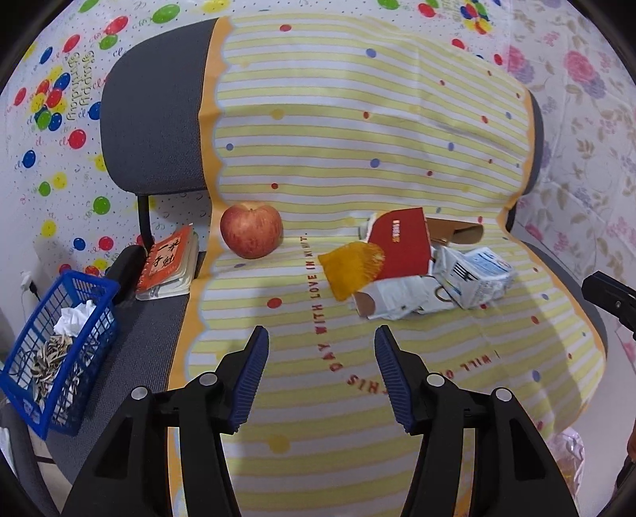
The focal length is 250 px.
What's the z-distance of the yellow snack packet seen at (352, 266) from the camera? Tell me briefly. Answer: Close to 265 millimeters.
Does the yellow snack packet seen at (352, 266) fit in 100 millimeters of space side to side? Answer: Yep.
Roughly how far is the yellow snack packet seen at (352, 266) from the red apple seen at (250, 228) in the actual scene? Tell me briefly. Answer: Close to 122 millimeters.
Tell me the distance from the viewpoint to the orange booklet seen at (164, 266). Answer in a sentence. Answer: I'd estimate 250 millimeters.
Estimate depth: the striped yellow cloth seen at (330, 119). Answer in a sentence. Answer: It's about 259 millimeters away.
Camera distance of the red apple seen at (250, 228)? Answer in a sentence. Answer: The camera is 270 millimeters from the red apple seen at (250, 228).
